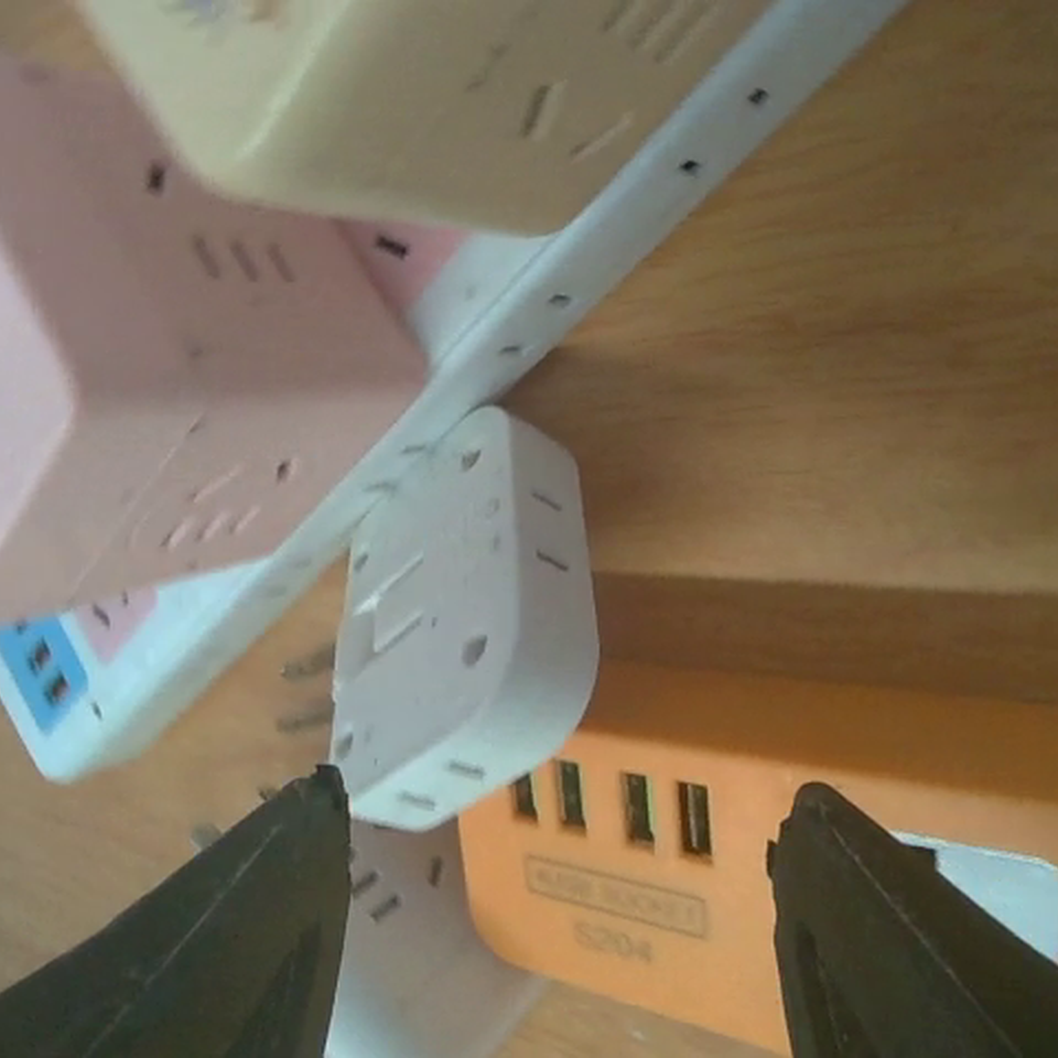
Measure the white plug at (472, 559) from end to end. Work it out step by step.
Real size: about 6.7 cm
Endpoints: (459, 812), (480, 412)
Size in the image = sqrt((480 - 459)^2 + (812 - 412)^2) = 401 px
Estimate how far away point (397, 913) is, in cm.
16.6
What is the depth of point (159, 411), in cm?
10.2
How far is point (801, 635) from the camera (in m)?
0.147
